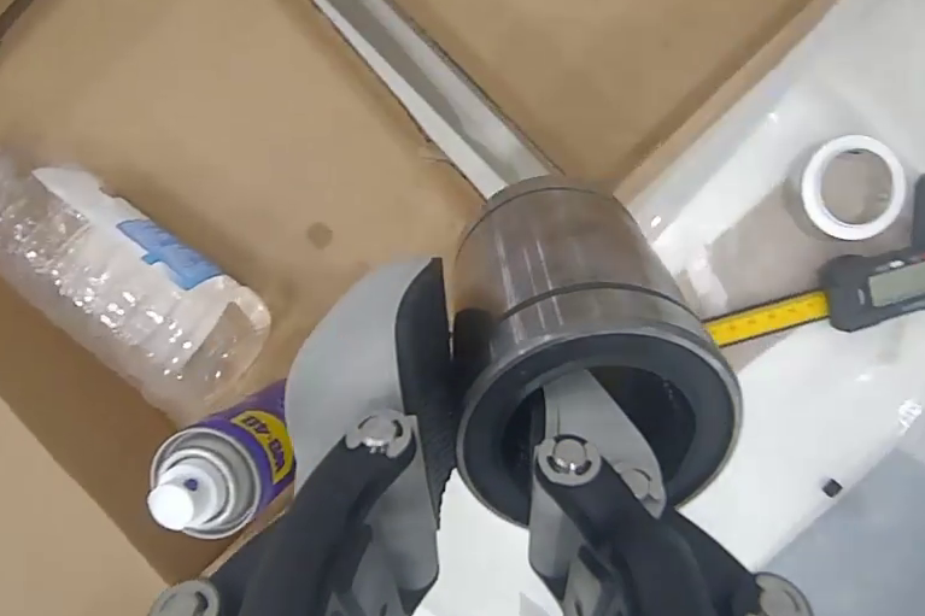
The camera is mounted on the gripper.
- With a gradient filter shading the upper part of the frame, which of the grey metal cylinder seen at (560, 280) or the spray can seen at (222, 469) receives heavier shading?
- The grey metal cylinder
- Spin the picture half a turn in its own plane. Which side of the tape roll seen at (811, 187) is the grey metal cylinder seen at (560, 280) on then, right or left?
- Right
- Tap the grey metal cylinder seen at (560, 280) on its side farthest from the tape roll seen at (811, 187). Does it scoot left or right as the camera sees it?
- Right
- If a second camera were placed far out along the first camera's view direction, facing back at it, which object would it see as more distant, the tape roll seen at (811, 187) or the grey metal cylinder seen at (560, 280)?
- The grey metal cylinder
